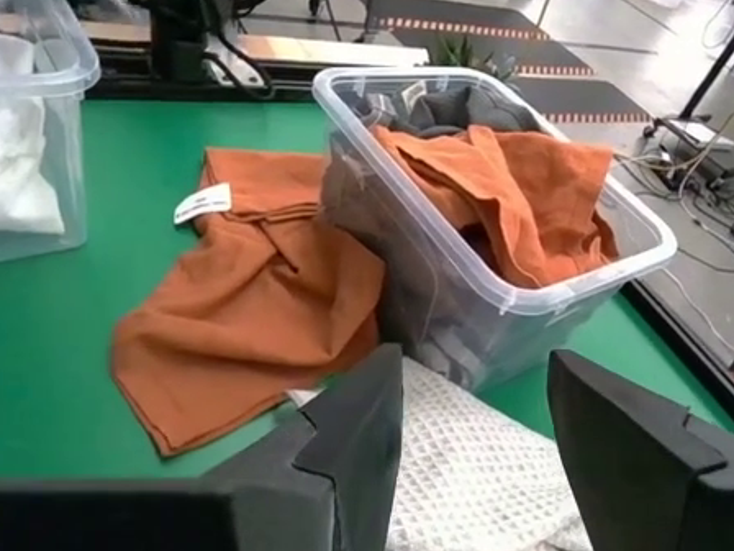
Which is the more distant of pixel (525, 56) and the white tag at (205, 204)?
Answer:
Pixel (525, 56)
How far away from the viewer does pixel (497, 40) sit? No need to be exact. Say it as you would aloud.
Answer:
One hundred thirty-four inches
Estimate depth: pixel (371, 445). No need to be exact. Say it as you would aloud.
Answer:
Three inches
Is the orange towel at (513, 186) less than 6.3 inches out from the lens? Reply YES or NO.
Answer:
NO
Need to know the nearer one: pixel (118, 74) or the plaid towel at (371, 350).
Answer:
Not in frame
